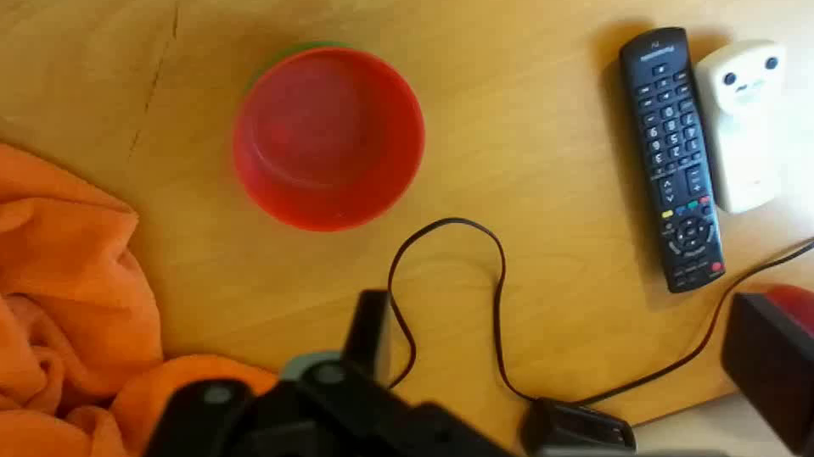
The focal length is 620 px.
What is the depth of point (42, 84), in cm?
40.0
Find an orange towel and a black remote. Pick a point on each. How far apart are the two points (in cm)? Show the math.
Orange towel: pixel (25, 315), depth ≈ 40.0 cm
Black remote: pixel (655, 59), depth ≈ 45.1 cm
Gap across the image ≈ 45.9 cm
Depth gap = 45.1 − 40.0 = 5.1 cm
Straight-line distance = √(gap across the image² + depth gap²) = √(45.9² + 5.1²) = 46.2 cm
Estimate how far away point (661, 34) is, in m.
0.448
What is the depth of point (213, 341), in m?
0.486
